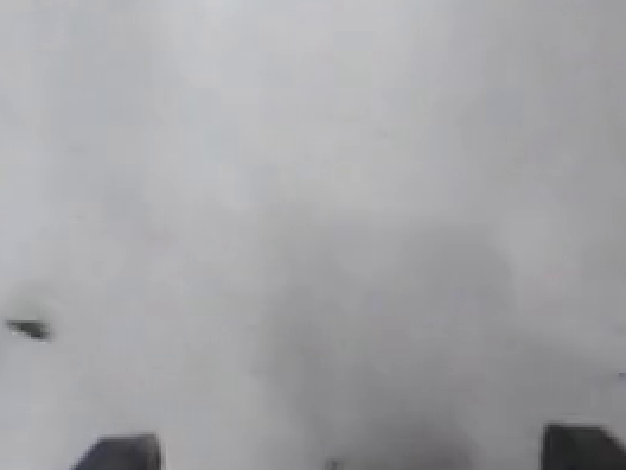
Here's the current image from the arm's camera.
(1) Let me know whether point (506, 219) is farther from the camera than 40 cm.
Solution: no
(2) Let me know whether point (610, 219) is farther from the camera than 9 cm.
Solution: yes
(3) Let me know whether point (181, 240) is farther from the camera than 30 cm.
Solution: no
